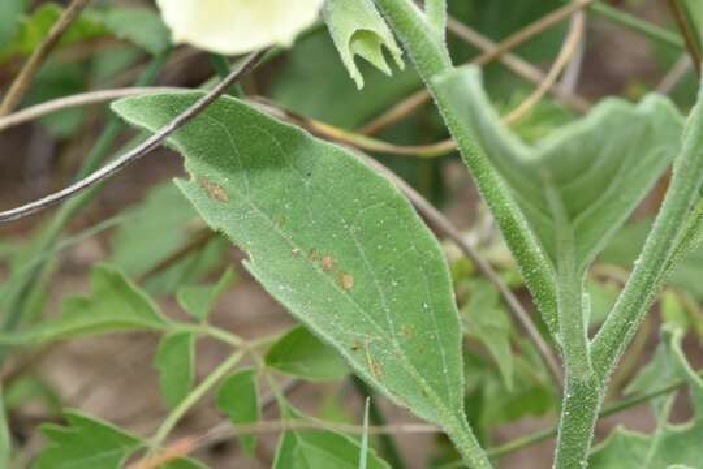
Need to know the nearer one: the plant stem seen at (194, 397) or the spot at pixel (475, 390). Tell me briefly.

The plant stem seen at (194, 397) is nearer.

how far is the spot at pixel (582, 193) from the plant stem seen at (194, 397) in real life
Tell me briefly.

I'd say 11.7 cm.

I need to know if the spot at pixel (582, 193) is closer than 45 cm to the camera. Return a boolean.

True

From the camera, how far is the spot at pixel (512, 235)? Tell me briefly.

Looks like 27.1 cm.

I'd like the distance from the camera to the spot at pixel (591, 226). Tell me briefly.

The camera is 24.9 cm from the spot at pixel (591, 226).

